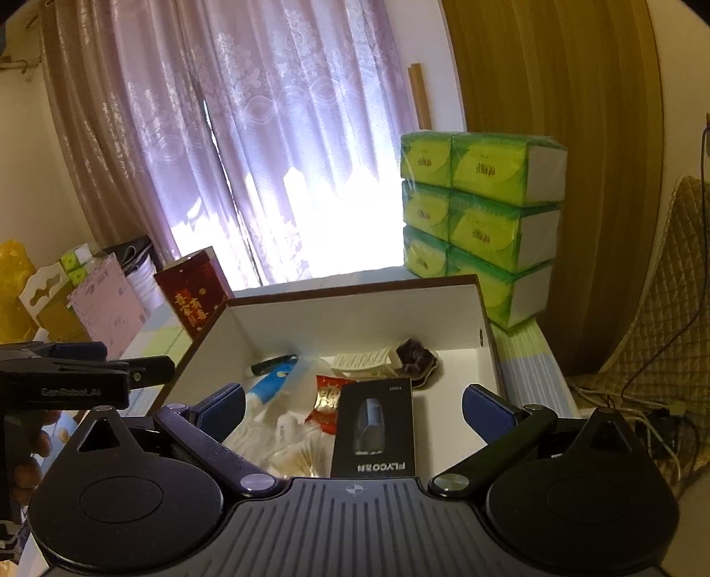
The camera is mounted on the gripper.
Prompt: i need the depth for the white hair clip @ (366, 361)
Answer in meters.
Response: 0.386 meters

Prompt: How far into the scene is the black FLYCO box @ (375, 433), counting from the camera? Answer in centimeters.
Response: 30.8 centimeters

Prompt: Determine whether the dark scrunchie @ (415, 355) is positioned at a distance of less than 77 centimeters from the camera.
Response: Yes

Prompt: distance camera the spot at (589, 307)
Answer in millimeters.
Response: 678 millimeters

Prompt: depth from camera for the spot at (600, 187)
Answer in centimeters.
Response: 50.9 centimeters

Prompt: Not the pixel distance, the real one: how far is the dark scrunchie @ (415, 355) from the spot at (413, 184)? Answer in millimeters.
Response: 292 millimeters

